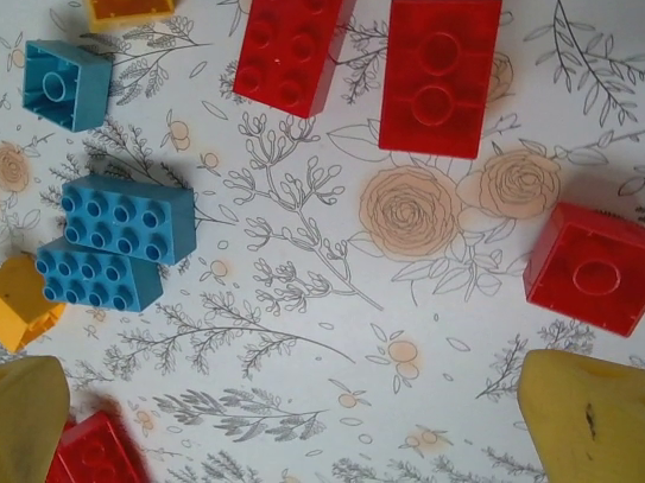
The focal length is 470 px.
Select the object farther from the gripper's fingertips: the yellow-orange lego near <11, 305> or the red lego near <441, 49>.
the yellow-orange lego
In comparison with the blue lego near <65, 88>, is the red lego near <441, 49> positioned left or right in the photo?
right
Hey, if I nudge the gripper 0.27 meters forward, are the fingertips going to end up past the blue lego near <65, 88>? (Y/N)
Y
